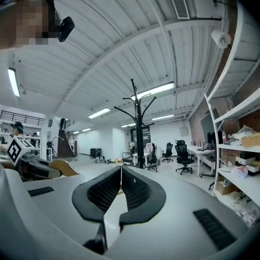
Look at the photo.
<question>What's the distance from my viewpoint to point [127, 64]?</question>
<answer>I'd estimate 56.6 in.</answer>
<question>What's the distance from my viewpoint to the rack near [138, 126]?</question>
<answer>I'd estimate 24.2 in.</answer>
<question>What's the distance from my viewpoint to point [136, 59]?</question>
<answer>I'd estimate 51.5 in.</answer>
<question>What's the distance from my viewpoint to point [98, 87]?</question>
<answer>I'd estimate 79.3 in.</answer>
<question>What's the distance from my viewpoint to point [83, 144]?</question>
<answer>I'd estimate 218.9 in.</answer>
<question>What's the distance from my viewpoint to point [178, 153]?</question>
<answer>I'd estimate 110.0 in.</answer>
